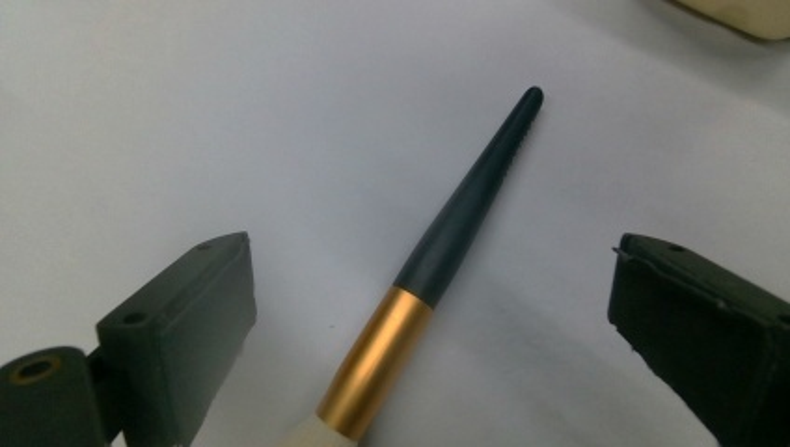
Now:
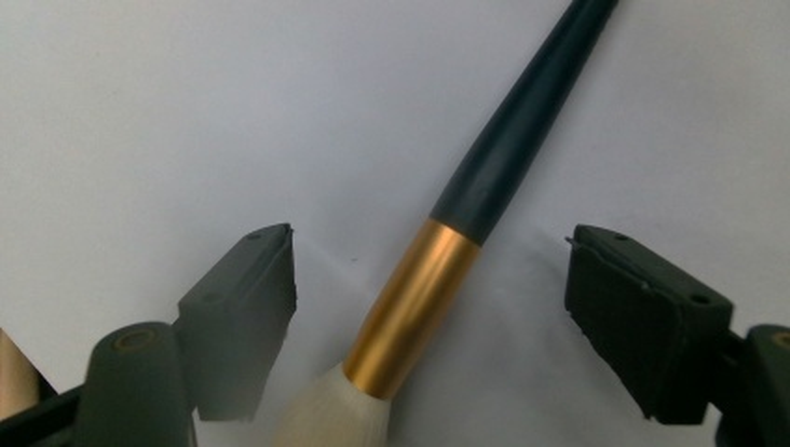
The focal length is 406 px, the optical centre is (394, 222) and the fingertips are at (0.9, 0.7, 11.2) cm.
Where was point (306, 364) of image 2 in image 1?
[283, 421]
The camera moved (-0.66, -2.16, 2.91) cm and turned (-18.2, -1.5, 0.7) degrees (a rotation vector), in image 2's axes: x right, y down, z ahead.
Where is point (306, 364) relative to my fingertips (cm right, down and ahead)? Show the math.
Match in image 1: (283, 421)
Lens distortion: small
With the camera's turn undone = (283, 421) rotated by (18.2, 1.5, -0.7) degrees = (306, 279)
Disparity in y = 279 - 364 = -85 px
Pixels from centre = 279 - 222 = 57 px
Depth = (focal length * move down - pixels from centre * move ahead) / disparity = (406 * (-2.16) - 57 * 2.91) / (-85) = (-876.96 - 165.87) / (-85) = -1042.83 / (-85) = 12.3 cm
Right of the camera = (x - centre x) * depth / focal length = (306 - 394) * 12.3 / 406 = -2.7 cm
Down from the camera = (y - centre y) * depth / focal length = (364 - 222) * 12.3 / 406 = 4.3 cm
Offset = (right, down, depth) - fingertips = (-2.7, 4.3, 12.3) - (0.9, 0.7, 11.2) = (-3.6, 3.6, 1.1) cm
Between the fingers? no
